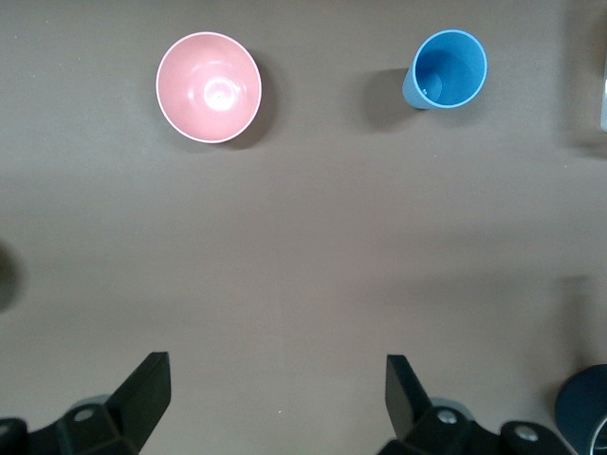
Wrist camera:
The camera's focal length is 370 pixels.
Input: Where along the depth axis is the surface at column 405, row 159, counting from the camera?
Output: 526 mm
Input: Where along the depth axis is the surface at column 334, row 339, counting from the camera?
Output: 578 mm
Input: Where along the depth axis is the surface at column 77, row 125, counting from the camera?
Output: 529 mm
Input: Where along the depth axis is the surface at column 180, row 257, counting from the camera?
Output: 560 mm
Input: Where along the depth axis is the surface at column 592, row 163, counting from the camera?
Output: 521 mm
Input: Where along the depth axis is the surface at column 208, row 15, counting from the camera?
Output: 499 mm
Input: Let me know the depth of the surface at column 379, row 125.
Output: 519 mm
